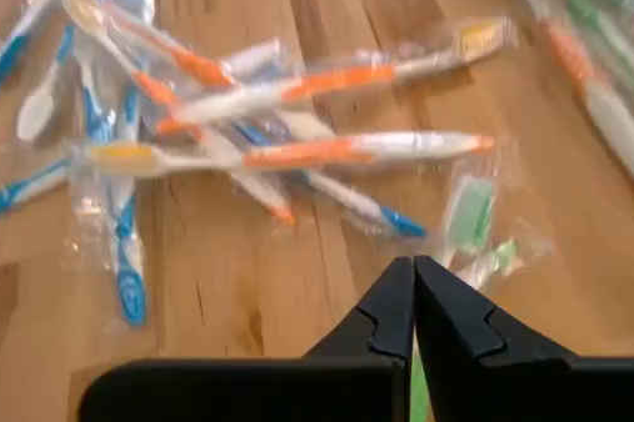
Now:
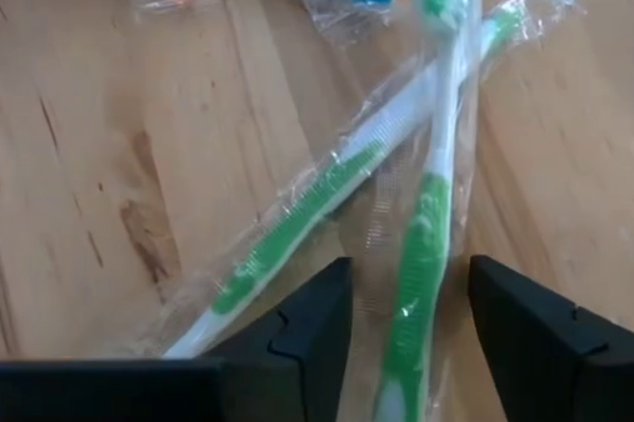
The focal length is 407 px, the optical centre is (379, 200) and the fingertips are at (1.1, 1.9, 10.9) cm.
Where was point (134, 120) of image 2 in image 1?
[252, 304]
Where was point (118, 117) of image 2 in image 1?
[242, 301]
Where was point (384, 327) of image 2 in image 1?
out of view
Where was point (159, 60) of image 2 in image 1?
[274, 264]
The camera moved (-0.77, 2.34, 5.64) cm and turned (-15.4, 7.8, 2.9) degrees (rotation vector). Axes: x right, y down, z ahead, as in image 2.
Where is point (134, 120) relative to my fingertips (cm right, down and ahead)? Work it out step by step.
Same point in image 1: (252, 304)
Lens distortion: small
Without the rotation = (252, 304) rotated by (15.4, -7.8, -2.9) degrees = (196, 203)
Shift in y = 203 − 120 = 83 px
Pixels from centre = 203 − 200 = 3 px
Depth = (focal length × move down − pixels from centre × move ahead) ÷ shift = (407 × 2.34 − 3 × 5.64) ÷ 83 = (952.38 − 16.92) ÷ 83 = 935.46 ÷ 83 = 11.3 cm
Right of the camera = (x − centre x) × depth ÷ focal length = (134 − 379) × 11.3 ÷ 407 = -6.8 cm
Down from the camera = (y − centre y) × depth ÷ focal length = (120 − 200) × 11.3 ÷ 407 = -2.2 cm
Offset = (right, down, depth) − fingertips = (-6.8, -2.2, 11.3) − (1.1, 1.9, 10.9) = (-7.9, -4.1, 0.4) cm
Between the fingers? no
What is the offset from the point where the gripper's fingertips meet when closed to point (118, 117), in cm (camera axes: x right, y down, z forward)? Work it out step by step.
Same point in image 1: (242, 301)
Lens distortion: small
Without the rotation = (242, 301) rotated by (15.4, -7.8, -2.9) degrees = (185, 200)
Shift in y = 200 − 117 = 83 px
Pixels from centre = 200 − 200 = 0 px
Depth = (focal length × move down − pixels from centre × move ahead) ÷ shift = (407 × 2.34 − 0 × 5.64) ÷ 83 = (952.38 − 0) ÷ 83 = 952.38 ÷ 83 = 11.5 cm
Right of the camera = (x − centre x) × depth ÷ focal length = (118 − 379) × 11.5 ÷ 407 = -7.4 cm
Down from the camera = (y − centre y) × depth ÷ focal length = (117 − 200) × 11.5 ÷ 407 = -2.3 cm
Offset = (right, down, depth) − fingertips = (-7.4, -2.3, 11.5) − (1.1, 1.9, 10.9) = (-8.5, -4.2, 0.6) cm
Between the fingers? no
